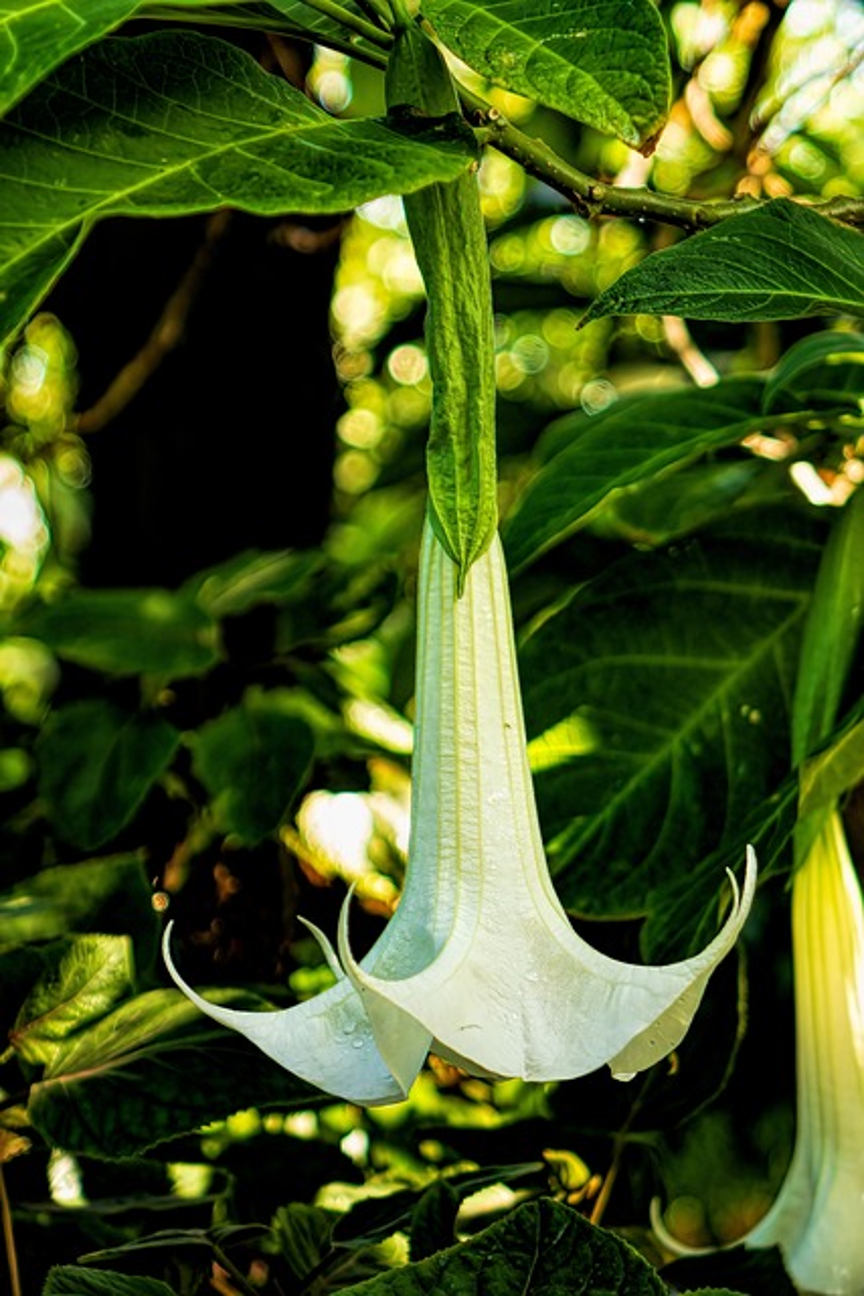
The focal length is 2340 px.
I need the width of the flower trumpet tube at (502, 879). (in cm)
11.7cm
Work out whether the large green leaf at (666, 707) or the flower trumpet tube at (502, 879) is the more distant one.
the large green leaf
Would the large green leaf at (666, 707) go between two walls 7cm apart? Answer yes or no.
no
